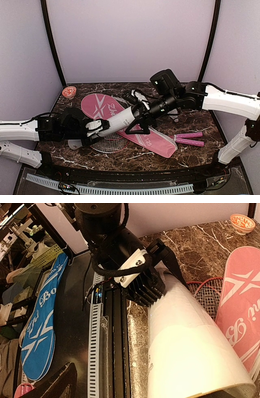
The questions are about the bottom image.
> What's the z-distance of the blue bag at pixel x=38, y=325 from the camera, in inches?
18.9
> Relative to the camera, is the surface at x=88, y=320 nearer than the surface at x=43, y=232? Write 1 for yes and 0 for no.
1
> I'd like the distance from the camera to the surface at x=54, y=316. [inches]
20.4
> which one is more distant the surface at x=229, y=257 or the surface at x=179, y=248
surface at x=179, y=248
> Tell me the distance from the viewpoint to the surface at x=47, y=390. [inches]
2.4
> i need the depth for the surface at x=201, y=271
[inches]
15.4
